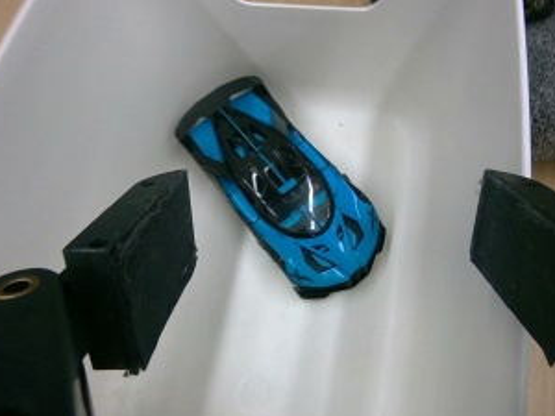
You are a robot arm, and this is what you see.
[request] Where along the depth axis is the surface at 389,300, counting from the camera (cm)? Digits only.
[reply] 24.2
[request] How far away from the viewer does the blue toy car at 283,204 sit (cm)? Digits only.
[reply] 23.3
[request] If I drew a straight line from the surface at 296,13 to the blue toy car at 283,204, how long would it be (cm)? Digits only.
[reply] 10.9
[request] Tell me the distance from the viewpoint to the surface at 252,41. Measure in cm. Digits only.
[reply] 25.1
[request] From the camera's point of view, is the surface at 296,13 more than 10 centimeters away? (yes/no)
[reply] Yes.
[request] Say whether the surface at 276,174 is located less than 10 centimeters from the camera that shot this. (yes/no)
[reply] No.
